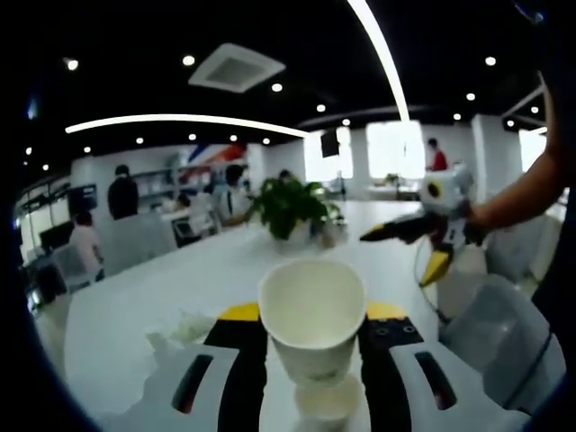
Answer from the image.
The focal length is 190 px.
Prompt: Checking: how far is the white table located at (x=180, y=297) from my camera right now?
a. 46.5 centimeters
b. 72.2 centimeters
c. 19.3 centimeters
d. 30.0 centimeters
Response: a.

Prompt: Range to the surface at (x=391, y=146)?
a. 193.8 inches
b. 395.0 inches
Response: a.

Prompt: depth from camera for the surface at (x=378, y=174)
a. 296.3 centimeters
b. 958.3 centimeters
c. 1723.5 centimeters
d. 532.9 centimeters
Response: d.

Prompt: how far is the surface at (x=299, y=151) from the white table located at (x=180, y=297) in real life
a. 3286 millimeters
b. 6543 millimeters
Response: b.

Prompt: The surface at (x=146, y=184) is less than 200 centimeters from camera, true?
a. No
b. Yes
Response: a.

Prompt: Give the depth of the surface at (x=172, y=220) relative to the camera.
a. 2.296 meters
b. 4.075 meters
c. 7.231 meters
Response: a.

